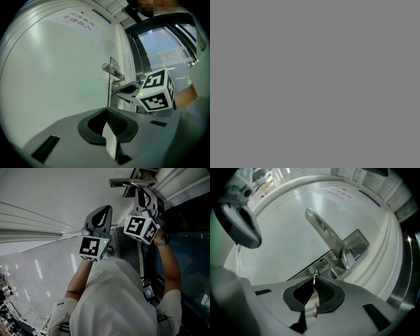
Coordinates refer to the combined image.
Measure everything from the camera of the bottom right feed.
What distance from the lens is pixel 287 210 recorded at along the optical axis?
194 mm

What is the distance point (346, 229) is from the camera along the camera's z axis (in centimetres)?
14.0

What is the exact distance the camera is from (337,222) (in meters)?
0.148

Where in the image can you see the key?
[314,278]

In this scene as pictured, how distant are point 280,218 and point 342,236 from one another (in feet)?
0.926

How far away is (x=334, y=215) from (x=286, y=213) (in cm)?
22.3

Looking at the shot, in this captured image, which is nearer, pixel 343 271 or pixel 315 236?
pixel 343 271

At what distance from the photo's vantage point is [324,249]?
13.5 cm

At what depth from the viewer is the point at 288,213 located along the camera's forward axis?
0.610ft

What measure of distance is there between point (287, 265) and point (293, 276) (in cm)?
4.0

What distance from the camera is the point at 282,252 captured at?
5.84 inches

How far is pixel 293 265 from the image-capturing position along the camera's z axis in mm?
136

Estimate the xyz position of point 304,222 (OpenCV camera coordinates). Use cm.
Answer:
(-3.6, -10.4, 16.0)

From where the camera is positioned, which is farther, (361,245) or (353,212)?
(353,212)

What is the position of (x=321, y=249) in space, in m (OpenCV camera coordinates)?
(0.017, -0.005, 0.136)

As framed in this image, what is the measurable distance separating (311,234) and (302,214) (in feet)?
0.338

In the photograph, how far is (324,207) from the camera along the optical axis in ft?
0.553
